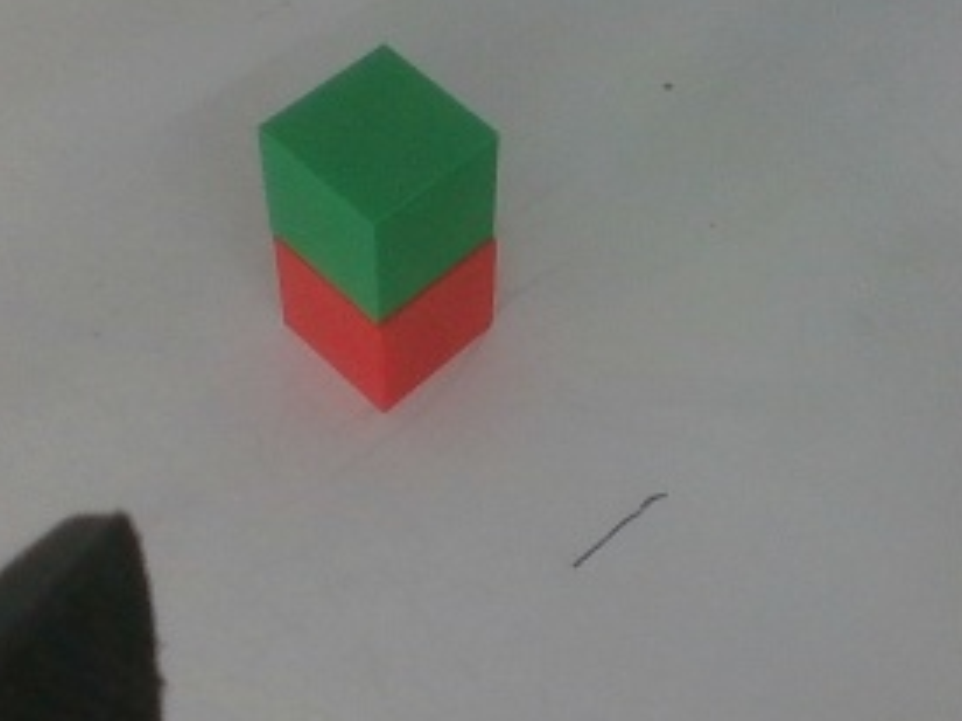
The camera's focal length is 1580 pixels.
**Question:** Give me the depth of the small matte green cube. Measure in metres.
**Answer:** ~0.458 meters

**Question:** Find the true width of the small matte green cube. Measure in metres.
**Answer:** ~0.071 meters

